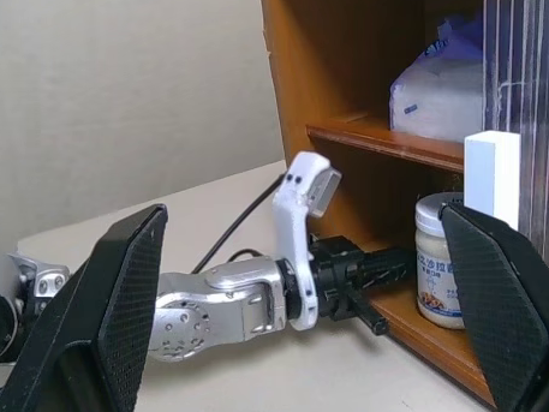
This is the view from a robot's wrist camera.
**Which has the lower depth value, point 314,338 or point 257,401?**
point 257,401

**Point 542,79 vs point 81,213: is the first one farther from the camera? (yes/no)**
no

**What depth does the camera see point 298,201 at? (in mm) A rough figure will do.**
341 millimetres

**Camera-to-point 27,120 range? (in mm) A rough figure will do.**
813 millimetres

**what depth is point 105,6 at
(in mm) A rough figure will do.**
814 millimetres

**Please determine how far apart point 542,79 and point 27,120 are. (in mm) A rough figure will do.**
824 millimetres

**Determine the distance from point 298,201 to point 81,213. (in mm) A rough figure will do.**
675 millimetres

